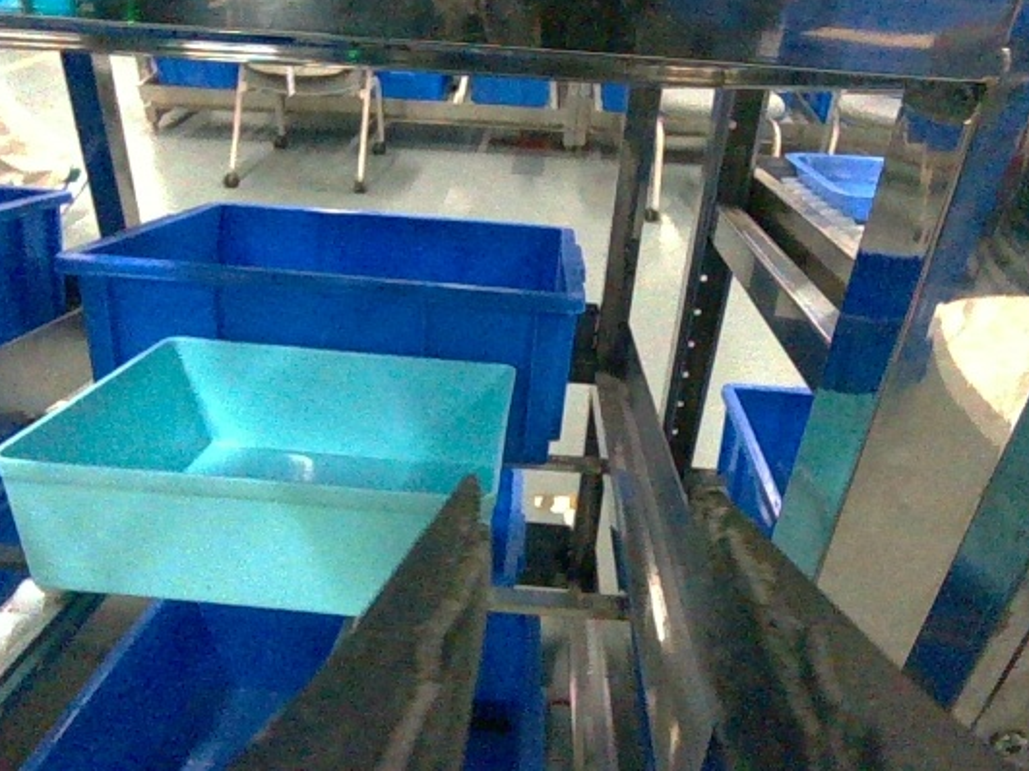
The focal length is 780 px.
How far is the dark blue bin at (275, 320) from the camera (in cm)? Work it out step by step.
True size ≈ 45.1 cm
Edges: (84, 303), (570, 347)
Size in the image = √((570 − 84)² + (347 − 303)²) = 488 px
Distance = focal length × true size ÷ size in the image = 780 × 45.1 ÷ 488 = 72.1 cm
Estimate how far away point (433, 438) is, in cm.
71.7
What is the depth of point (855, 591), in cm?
22.2
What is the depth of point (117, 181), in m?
0.982
